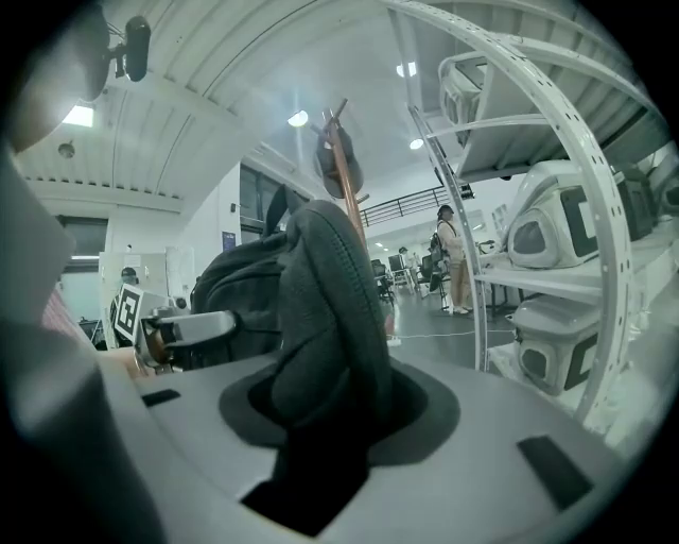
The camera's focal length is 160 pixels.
Estimate how far from the lens point (305,148) is.
Answer:
About 4.19 metres
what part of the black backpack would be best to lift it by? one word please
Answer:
handle
Check whether point (292,157) lies at a greater depth than point (232,141).
Answer:
Yes
distance from point (260,202) to the rack near (345,186)?
Answer:
About 4.58 metres
Which one is closer to the lens, point (247,170) or the rack near (345,186), in this image?
Answer:
The rack near (345,186)
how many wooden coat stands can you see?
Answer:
there is one wooden coat stand.
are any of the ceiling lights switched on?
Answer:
yes, several of the ceiling lights are on.
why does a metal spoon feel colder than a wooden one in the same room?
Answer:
metal conducts heat away from your hand faster than wood does.
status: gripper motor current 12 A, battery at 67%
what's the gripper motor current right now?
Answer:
12 A
